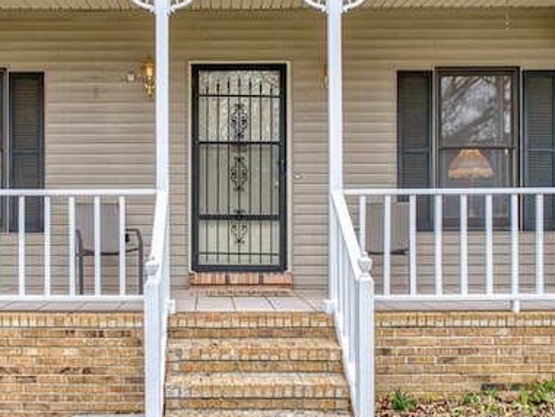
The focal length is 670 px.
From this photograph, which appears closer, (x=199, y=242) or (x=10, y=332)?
(x=10, y=332)

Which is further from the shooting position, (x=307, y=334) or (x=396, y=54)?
(x=396, y=54)

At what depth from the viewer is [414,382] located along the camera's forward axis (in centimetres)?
462

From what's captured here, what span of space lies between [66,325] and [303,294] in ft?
7.04

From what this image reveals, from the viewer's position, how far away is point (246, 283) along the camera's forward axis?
6.17 m

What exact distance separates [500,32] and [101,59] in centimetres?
371

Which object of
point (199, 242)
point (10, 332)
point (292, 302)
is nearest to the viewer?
point (10, 332)

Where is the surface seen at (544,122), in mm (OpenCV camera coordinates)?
(2480, -802, 6555)

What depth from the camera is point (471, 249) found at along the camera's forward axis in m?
6.48

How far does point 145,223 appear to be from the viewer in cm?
624

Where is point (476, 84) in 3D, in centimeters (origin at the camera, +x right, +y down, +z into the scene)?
(186, -116, 655)

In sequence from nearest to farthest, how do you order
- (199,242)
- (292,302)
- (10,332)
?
(10,332) → (292,302) → (199,242)

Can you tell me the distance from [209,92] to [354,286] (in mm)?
2888

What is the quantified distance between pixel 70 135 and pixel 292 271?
2419 mm

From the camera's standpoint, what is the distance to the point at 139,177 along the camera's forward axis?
623cm

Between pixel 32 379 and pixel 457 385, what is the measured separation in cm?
287

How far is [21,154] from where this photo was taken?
6100mm

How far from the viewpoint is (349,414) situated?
4.09m

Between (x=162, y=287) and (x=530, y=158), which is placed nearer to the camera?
(x=162, y=287)

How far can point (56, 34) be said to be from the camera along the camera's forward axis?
20.1 feet

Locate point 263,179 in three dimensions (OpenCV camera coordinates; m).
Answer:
(-0.14, -0.27, 6.37)

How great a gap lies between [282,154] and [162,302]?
2405 millimetres

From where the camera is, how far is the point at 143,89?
6225mm
